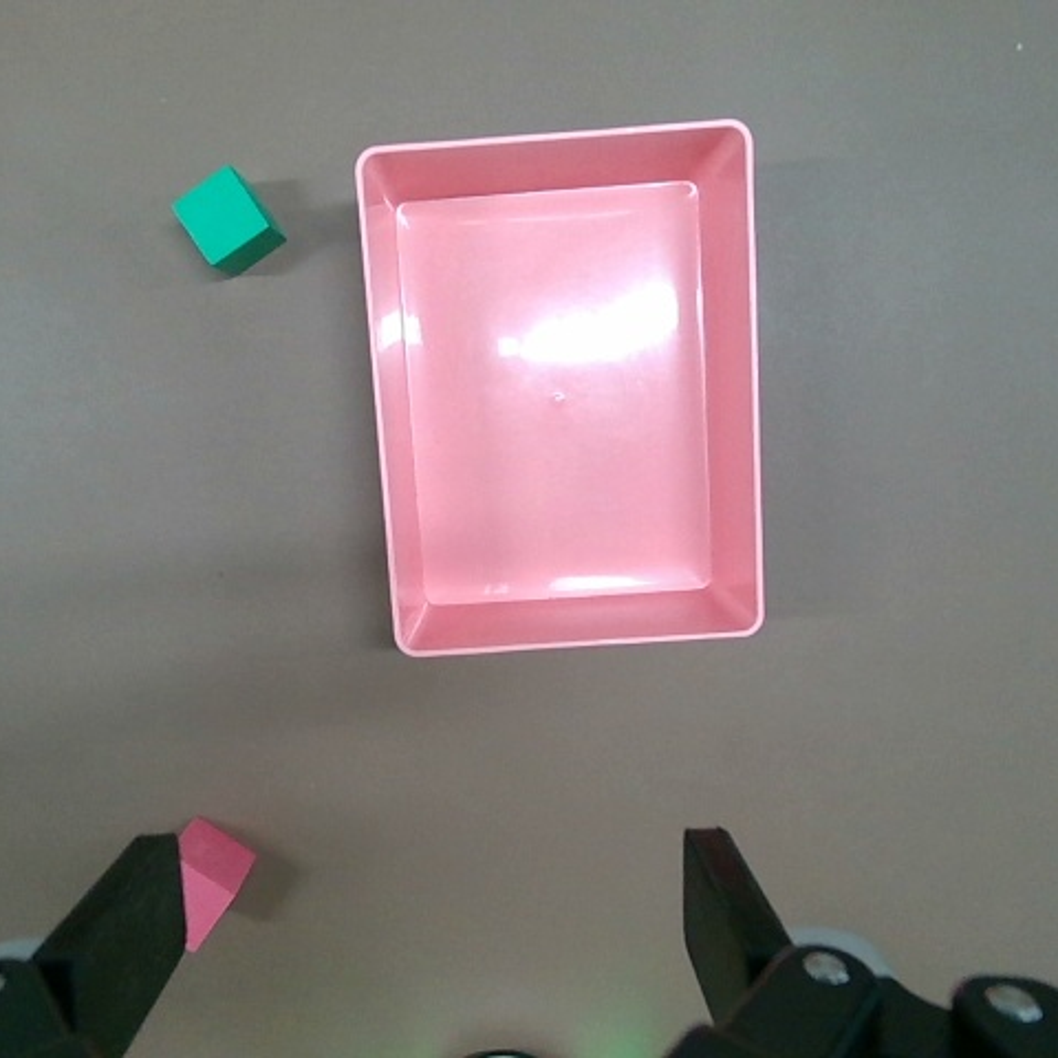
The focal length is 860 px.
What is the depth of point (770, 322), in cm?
61.3
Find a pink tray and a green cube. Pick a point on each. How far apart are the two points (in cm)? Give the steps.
Pink tray: at (560, 281), depth ≈ 61.3 cm
Green cube: at (223, 214), depth ≈ 56.6 cm
Offset in the image plane ≈ 23.1 cm
Depth offset = 61.3 - 56.6 = 4.7 cm
Distance = √(offset in the image plane² + depth offset²) = √(23.1² + 4.7²) = 23.6 cm
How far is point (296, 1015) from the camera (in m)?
0.713
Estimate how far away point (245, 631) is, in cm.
66.0
